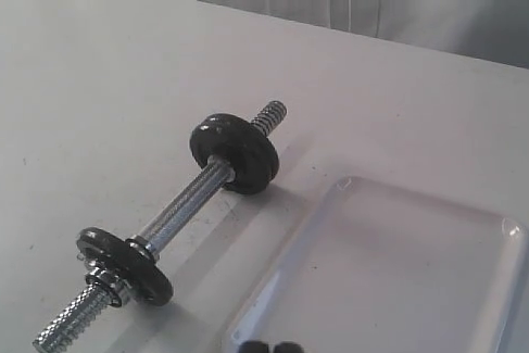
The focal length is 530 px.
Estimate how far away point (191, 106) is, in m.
0.675
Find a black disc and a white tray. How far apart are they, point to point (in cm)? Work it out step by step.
Black disc: pixel (226, 136), depth ≈ 48.8 cm
White tray: pixel (392, 282), depth ≈ 45.7 cm
Offset in the image plane ≈ 19.5 cm
Depth offset = 48.8 − 45.7 = 3.1 cm
Straight-line distance = √(offset in the image plane² + depth offset²) = √(19.5² + 3.1²) = 19.7 cm
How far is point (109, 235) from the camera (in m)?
0.408
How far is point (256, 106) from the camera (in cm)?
66.3
